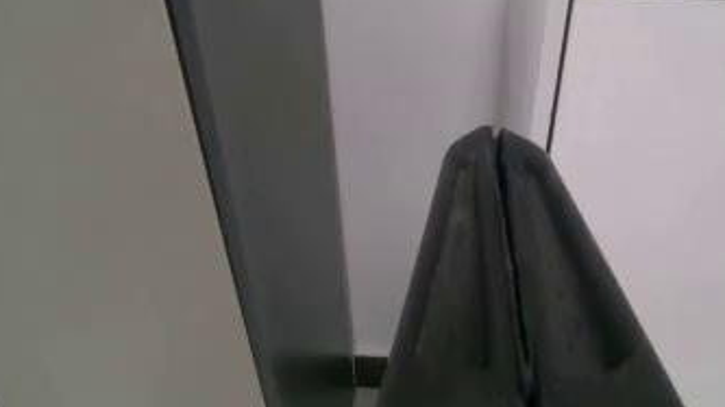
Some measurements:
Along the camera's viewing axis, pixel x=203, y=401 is 46.4 cm out.
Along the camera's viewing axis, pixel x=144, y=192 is 34.7 cm out.
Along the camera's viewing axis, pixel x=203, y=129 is 31.7 cm out.
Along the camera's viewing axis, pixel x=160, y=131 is 32.1 cm out.
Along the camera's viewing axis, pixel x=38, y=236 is 37.9 cm out.
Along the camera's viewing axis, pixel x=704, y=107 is 28.3 cm out.
